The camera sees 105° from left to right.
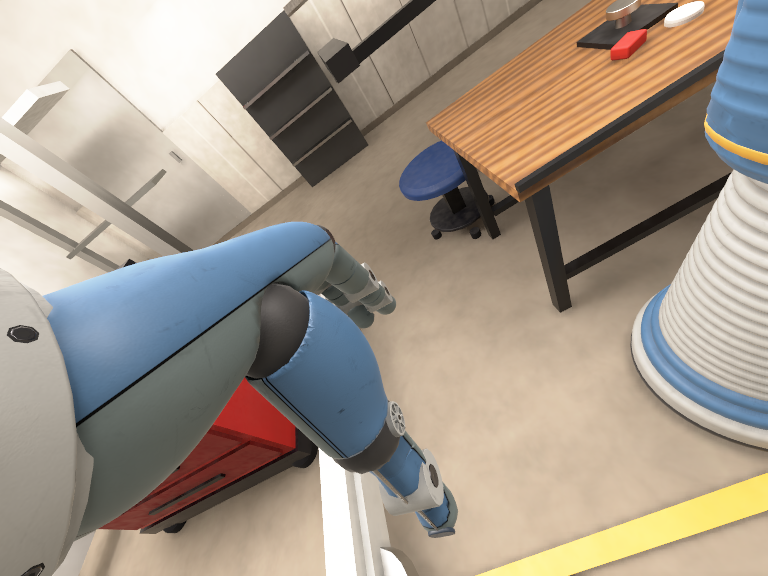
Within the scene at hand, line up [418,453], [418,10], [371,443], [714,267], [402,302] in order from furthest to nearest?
[418,10], [402,302], [714,267], [418,453], [371,443]

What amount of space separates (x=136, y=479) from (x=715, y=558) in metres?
1.46

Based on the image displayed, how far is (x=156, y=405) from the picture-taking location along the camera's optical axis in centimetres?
6.8

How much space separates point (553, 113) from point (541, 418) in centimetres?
117.4

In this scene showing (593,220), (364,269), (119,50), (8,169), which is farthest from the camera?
(8,169)

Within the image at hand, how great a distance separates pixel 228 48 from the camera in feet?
11.54

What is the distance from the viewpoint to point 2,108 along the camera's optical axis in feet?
11.23

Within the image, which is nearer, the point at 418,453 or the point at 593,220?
the point at 418,453

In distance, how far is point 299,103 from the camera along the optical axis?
11.843 ft

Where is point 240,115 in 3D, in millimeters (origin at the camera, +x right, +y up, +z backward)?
(-1900, 2284, -3928)

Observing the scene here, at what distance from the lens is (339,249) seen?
209 mm

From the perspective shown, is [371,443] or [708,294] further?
[708,294]

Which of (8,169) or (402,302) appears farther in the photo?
(8,169)

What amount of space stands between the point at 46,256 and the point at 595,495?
222.69 inches

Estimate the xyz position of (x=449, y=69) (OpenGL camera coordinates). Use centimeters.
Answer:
(90.3, 301.3, -409.0)

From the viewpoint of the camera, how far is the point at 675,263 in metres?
1.32

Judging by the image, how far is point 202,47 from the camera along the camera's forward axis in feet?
11.36

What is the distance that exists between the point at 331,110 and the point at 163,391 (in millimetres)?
4346

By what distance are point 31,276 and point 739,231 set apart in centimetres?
553.5

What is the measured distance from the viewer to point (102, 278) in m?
0.08

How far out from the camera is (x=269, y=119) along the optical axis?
364.8 cm

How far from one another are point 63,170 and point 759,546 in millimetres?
3941

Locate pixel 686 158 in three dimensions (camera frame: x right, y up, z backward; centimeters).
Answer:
(161.0, 68.9, -157.9)
